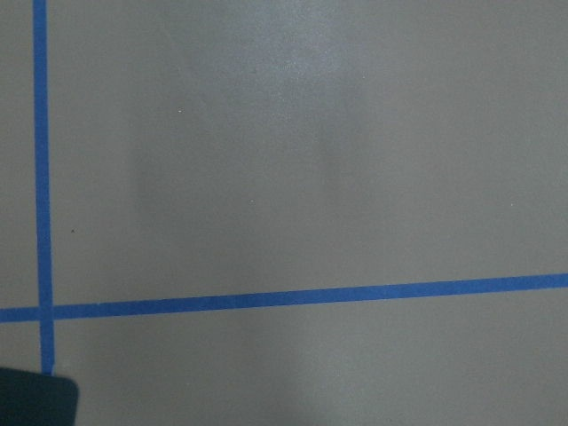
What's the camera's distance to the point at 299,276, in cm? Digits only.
29.7
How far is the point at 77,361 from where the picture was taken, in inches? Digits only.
11.5
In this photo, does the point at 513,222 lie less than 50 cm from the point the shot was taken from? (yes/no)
Yes.
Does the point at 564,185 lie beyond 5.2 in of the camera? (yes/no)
Yes.
